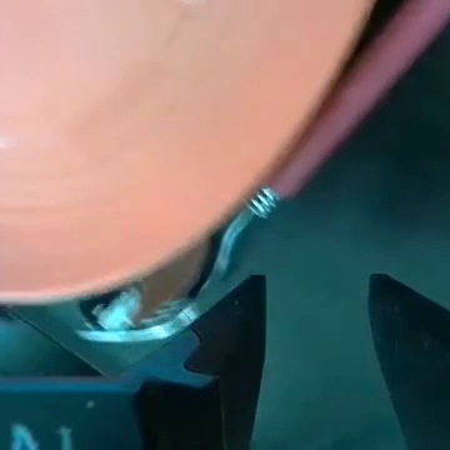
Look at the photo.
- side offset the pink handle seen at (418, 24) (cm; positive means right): 2
